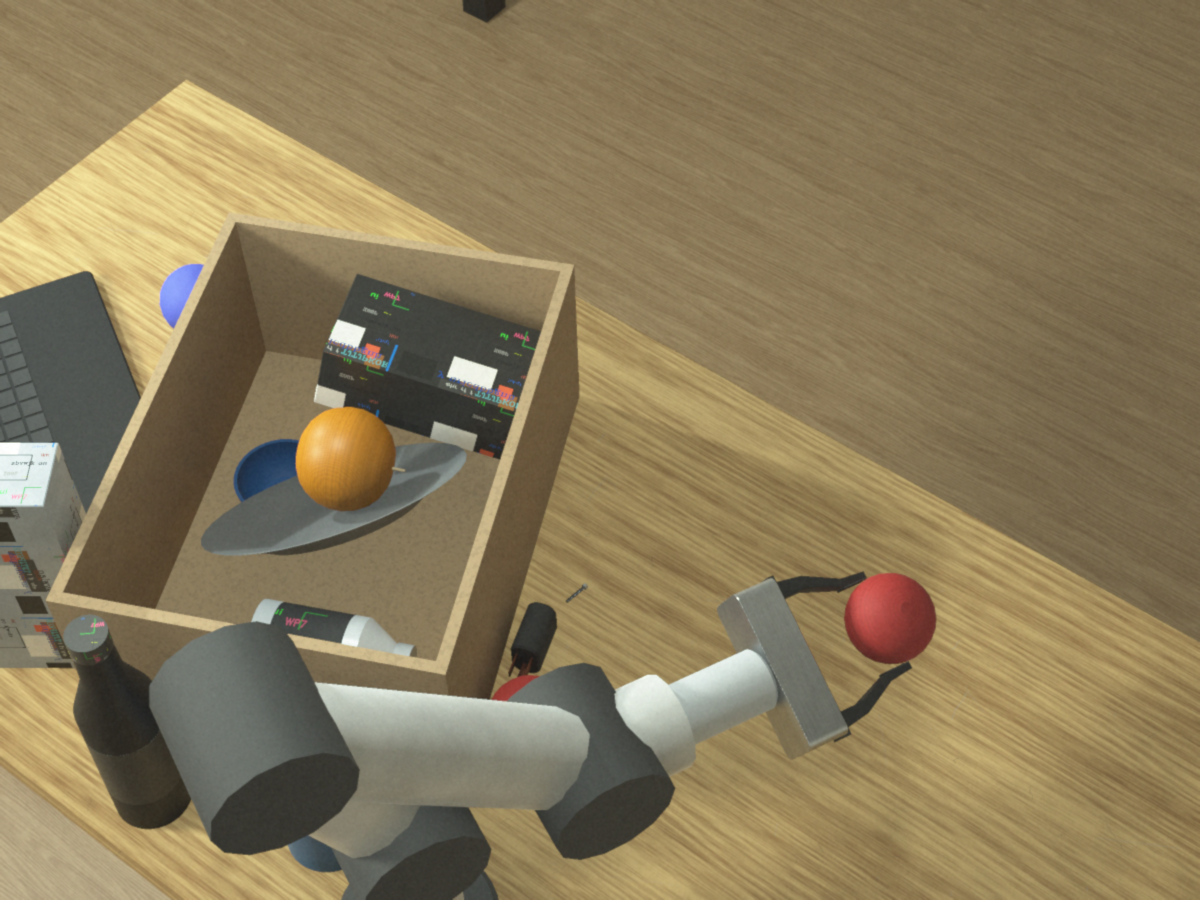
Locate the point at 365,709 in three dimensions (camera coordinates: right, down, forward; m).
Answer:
(-0.139, 0.154, 1.148)

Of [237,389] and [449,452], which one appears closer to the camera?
[449,452]

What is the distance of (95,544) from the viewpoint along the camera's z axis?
1.454 metres

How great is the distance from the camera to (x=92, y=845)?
247.4 cm

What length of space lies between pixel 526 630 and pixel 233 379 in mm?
367

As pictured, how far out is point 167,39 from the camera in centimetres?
342.5

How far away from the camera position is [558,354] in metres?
1.594

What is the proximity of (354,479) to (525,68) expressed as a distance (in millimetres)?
1980

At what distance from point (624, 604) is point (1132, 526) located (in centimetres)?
136.5

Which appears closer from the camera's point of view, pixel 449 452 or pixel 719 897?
pixel 719 897

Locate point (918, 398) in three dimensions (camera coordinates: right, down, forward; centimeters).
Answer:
(47.5, -7.7, 289.7)

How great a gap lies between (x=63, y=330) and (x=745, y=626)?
0.752m

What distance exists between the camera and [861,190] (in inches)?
124.61

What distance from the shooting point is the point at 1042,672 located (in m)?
1.549

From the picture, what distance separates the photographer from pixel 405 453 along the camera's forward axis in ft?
5.312

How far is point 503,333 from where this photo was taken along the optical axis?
63.23 inches

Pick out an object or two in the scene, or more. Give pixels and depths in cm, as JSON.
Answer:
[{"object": "bottle", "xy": [123, 729], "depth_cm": 136.7}, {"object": "box", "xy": [426, 365], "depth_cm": 156.3}]

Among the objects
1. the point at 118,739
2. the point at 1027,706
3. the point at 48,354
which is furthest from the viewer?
the point at 48,354
